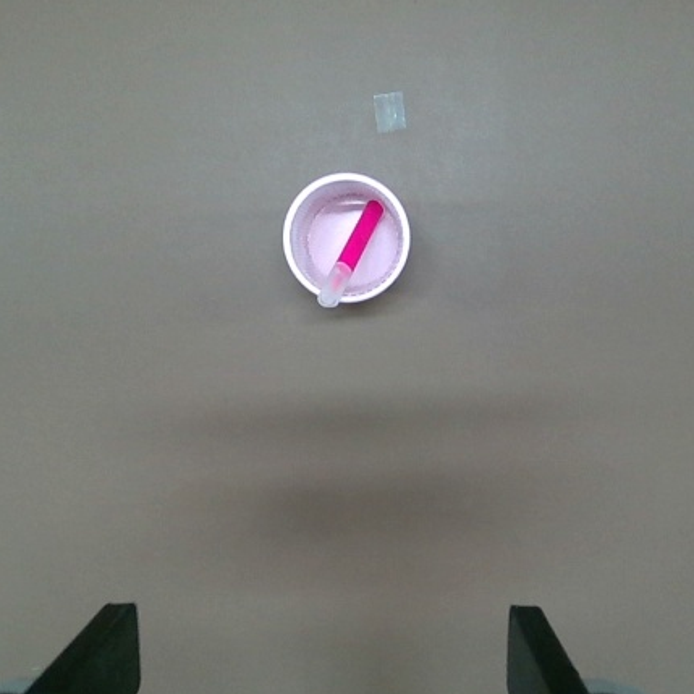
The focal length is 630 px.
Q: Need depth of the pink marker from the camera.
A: approx. 45.1cm
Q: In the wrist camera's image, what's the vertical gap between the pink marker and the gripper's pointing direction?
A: 9.9cm up
